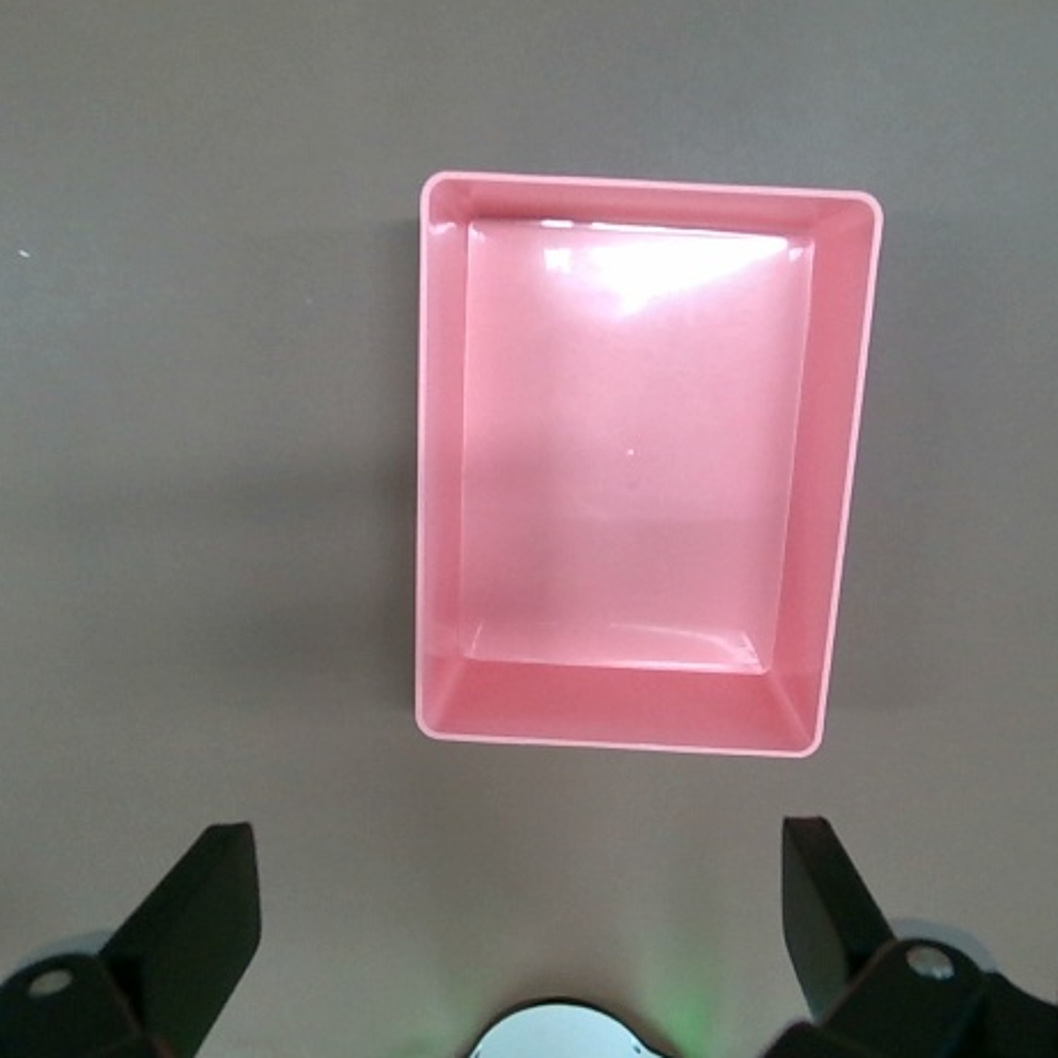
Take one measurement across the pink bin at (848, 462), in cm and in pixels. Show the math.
True size ~ 32.5 cm
Opposite edges: (624, 746), (652, 183)
Size in pixels = sqrt((652 - 624)**2 + (746 - 183)**2) = 564 px
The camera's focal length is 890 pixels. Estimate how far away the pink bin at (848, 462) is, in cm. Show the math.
Depth = focal length * true size / size in pixels = 890 * 32.5 / 564 = 51.3 cm
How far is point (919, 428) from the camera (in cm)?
58.0
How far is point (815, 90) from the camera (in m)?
0.534
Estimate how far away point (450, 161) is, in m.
0.548
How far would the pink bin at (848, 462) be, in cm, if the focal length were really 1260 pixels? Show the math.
Depth = focal length * true size / size in pixels = 1260 * 32.5 / 564 = 72.6 cm
